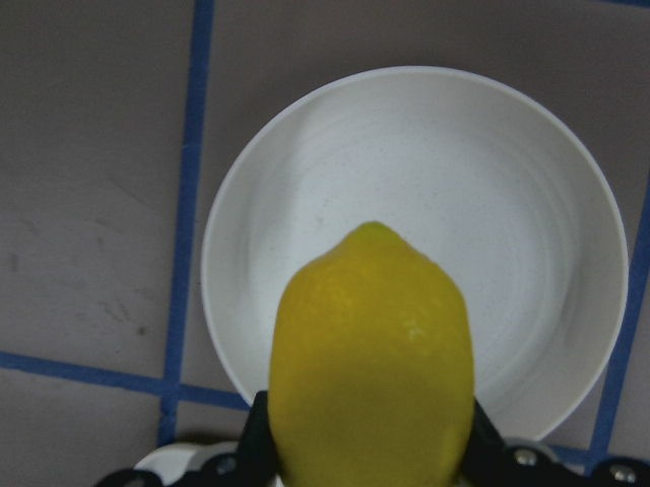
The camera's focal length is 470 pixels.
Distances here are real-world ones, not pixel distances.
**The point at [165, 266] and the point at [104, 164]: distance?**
62 millimeters

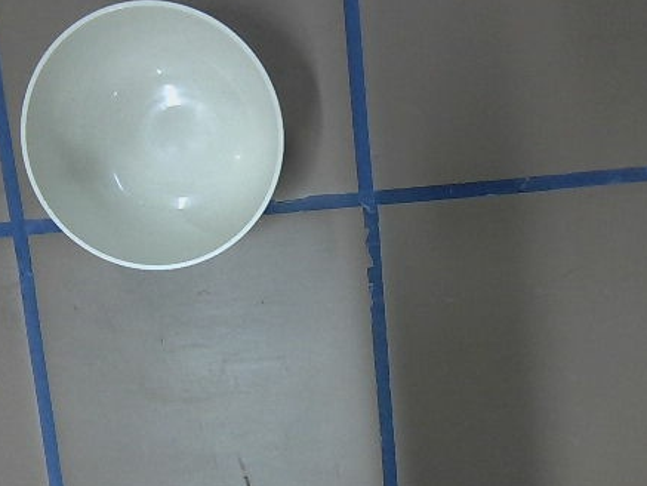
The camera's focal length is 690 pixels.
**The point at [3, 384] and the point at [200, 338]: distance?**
145 millimeters

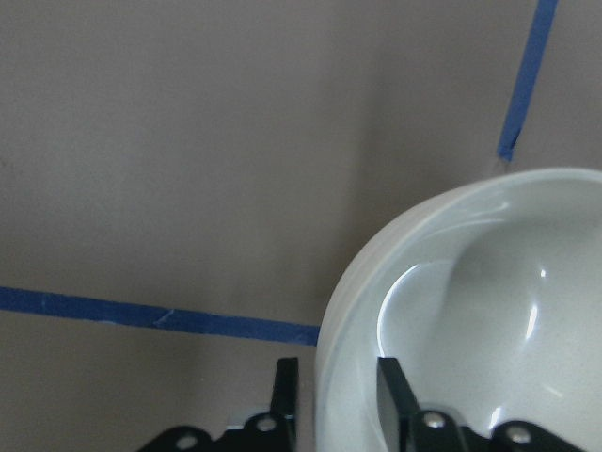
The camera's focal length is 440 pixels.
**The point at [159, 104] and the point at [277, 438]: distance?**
132 millimeters

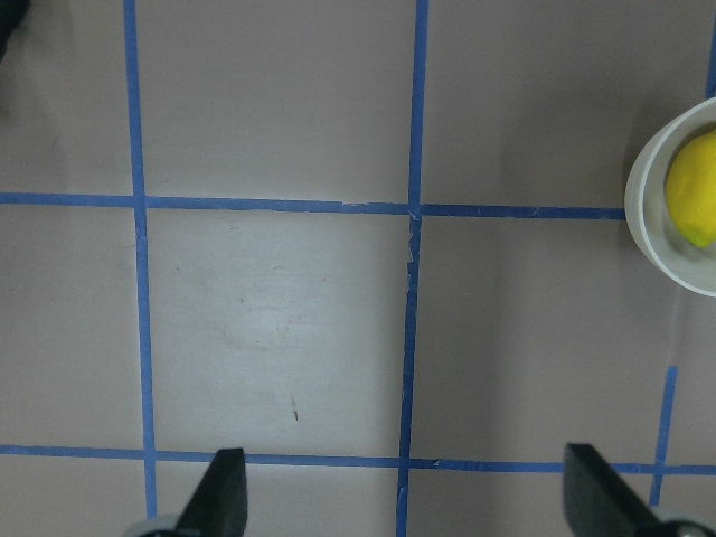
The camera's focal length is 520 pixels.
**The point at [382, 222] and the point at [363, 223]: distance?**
17 millimeters

